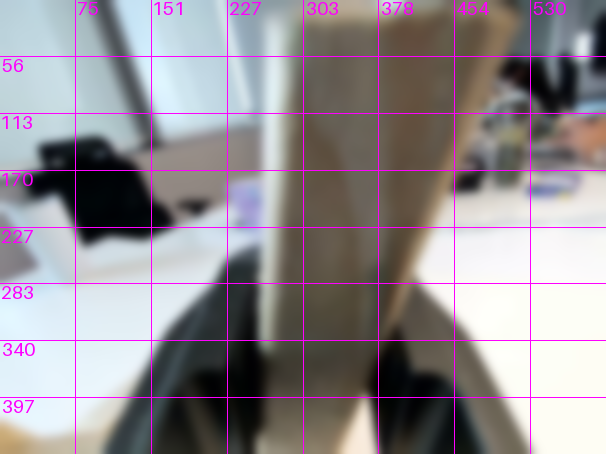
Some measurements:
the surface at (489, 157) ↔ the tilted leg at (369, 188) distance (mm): 729
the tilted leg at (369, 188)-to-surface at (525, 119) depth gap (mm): 525
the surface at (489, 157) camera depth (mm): 640
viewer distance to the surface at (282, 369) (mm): 61
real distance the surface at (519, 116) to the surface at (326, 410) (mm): 720
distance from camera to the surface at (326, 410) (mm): 66
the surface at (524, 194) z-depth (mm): 531
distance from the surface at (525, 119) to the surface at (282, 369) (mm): 730
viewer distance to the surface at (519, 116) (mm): 575
